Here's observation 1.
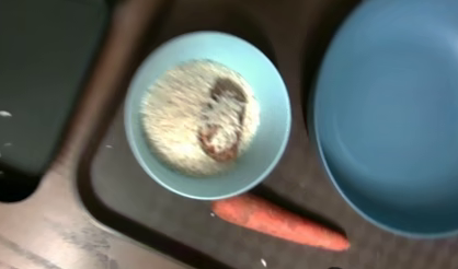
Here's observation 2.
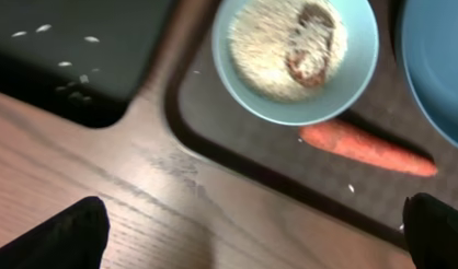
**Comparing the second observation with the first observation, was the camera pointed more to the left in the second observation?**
yes

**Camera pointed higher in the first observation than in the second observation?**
yes

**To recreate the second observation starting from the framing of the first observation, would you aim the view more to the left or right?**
left

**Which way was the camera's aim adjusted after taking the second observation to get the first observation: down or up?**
up

